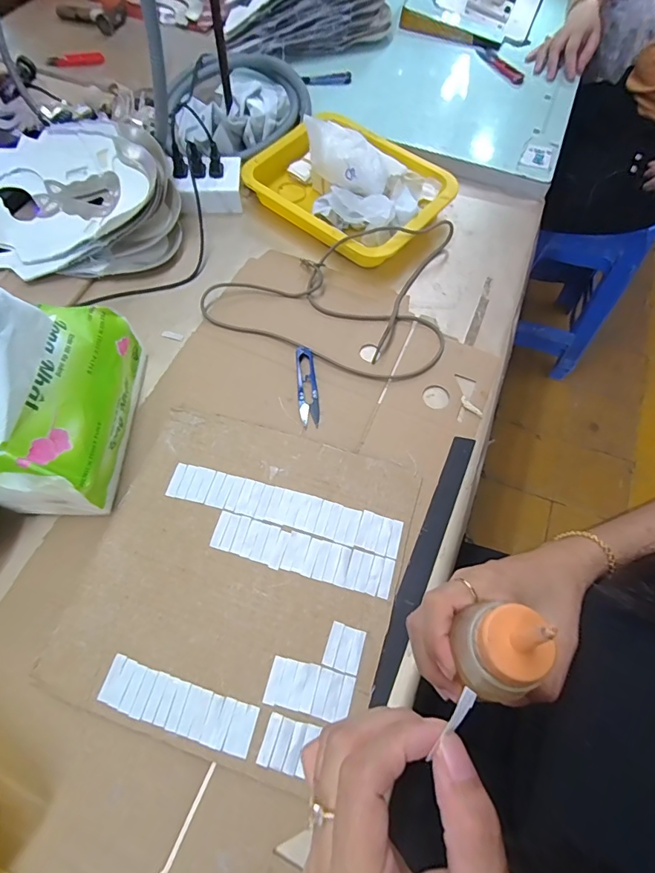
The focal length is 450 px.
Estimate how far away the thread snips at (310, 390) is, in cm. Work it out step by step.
Edges: (301, 346), (306, 427)
Actual size ≈ 9.3 cm
Apparent size = √((306 - 301)² + (427 - 346)²) = 81 px
Depth = focal length · actual size / apparent size = 450 · 9.3 / 81 = 51.7 cm
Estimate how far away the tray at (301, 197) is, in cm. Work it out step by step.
Edges: (278, 139), (425, 227)
Actual size ≈ 23.2 cm
Apparent size = √((425 - 278)² + (227 - 139)²) = 171 px
Depth = focal length · actual size / apparent size = 450 · 23.2 / 171 = 61.1 cm
